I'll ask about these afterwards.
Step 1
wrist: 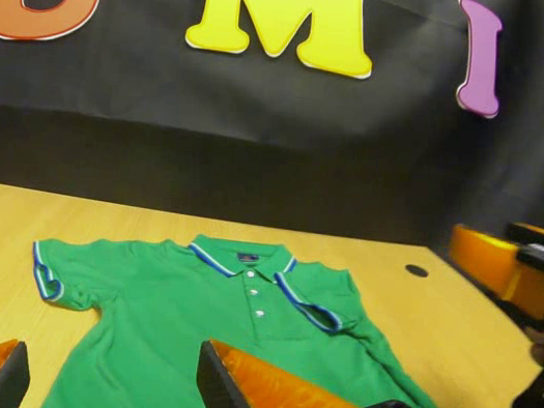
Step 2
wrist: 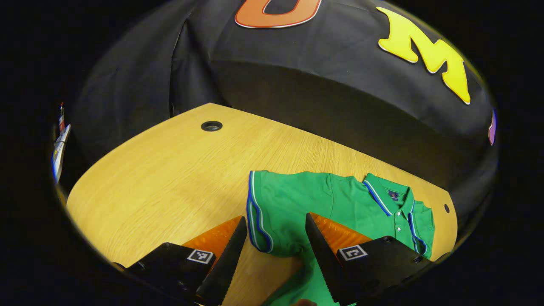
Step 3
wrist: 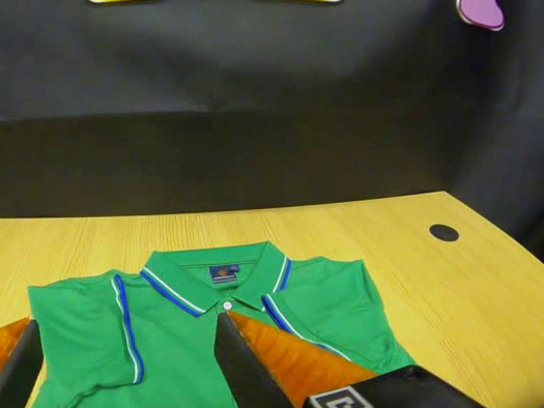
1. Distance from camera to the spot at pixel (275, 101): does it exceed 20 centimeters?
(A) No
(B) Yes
(B) Yes
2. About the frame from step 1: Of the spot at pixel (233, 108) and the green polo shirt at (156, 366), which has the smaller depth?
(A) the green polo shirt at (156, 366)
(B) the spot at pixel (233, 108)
(A) the green polo shirt at (156, 366)
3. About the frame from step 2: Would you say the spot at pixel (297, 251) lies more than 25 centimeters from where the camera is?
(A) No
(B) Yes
(A) No
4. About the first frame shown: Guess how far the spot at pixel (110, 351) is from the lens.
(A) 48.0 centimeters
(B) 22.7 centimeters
(B) 22.7 centimeters
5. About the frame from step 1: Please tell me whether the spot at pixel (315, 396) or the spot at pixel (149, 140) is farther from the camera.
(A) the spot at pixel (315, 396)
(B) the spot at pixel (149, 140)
(B) the spot at pixel (149, 140)
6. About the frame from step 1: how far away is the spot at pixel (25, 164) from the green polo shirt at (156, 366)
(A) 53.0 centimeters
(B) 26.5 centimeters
(A) 53.0 centimeters
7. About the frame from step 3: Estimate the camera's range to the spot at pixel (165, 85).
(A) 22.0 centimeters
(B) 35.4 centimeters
(B) 35.4 centimeters
